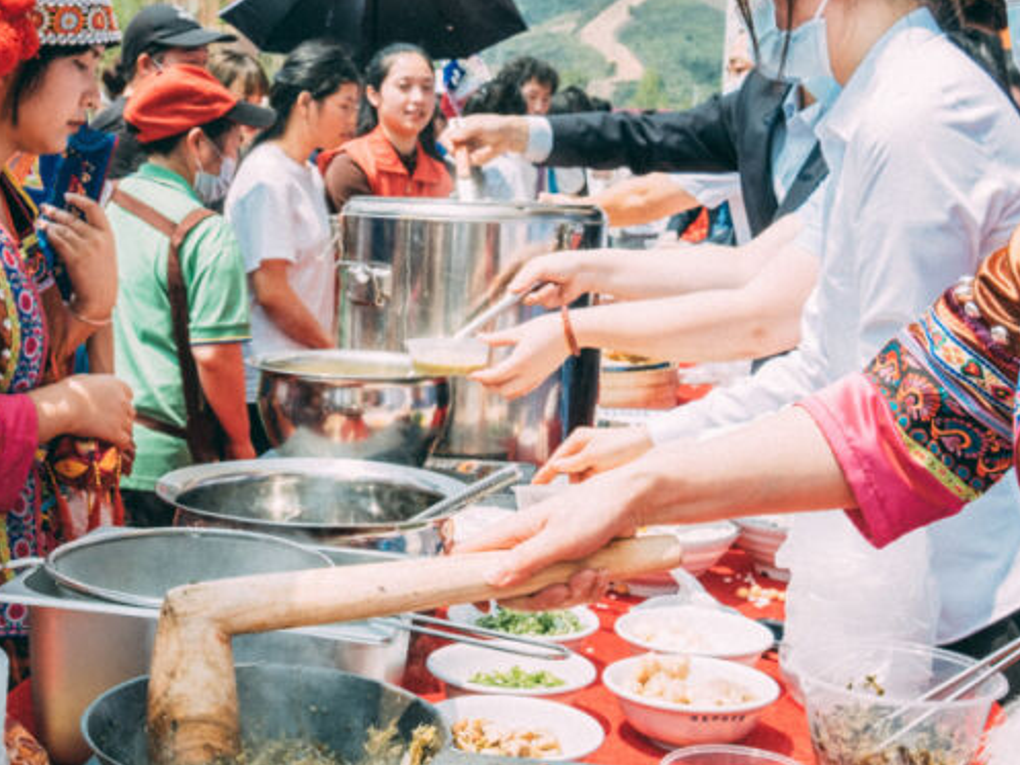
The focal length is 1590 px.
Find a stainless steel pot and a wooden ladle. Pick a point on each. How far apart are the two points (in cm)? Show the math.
Stainless steel pot: at (128, 630), depth ≈ 128.2 cm
Wooden ladle: at (317, 601), depth ≈ 119.2 cm
Difference in the image plane ≈ 15.6 cm
Depth difference = 128.2 − 119.2 = 9.0 cm
Straight-line distance = √(difference in the image plane² + depth difference²) = √(15.6² + 9.0²) = 18.0 cm
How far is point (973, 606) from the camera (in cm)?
166.1
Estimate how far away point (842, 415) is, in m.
1.33
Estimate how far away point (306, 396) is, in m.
1.85
